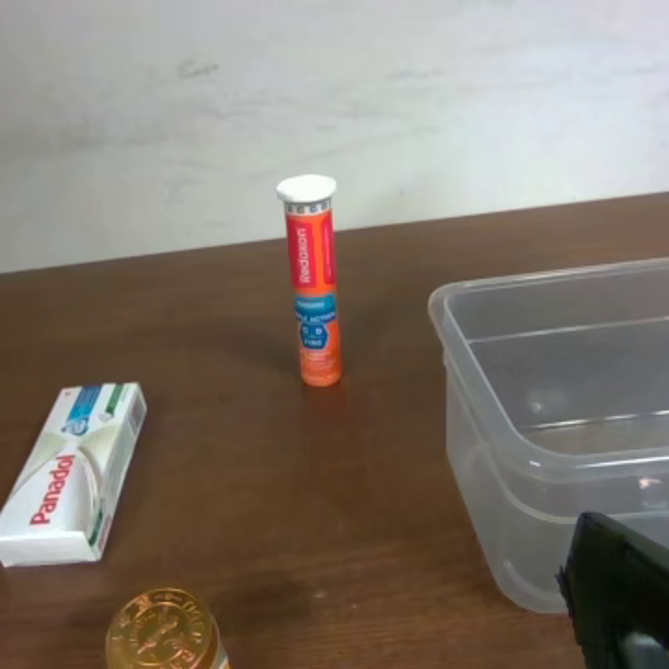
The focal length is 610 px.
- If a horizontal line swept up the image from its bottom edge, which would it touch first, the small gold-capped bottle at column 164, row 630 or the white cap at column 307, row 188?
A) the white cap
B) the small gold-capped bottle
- B
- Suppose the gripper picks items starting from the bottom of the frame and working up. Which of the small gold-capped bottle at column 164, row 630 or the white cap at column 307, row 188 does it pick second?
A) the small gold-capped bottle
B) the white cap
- B
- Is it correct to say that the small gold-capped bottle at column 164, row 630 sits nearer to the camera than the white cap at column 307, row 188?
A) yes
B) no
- A
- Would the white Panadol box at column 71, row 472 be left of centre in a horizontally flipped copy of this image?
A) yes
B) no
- B
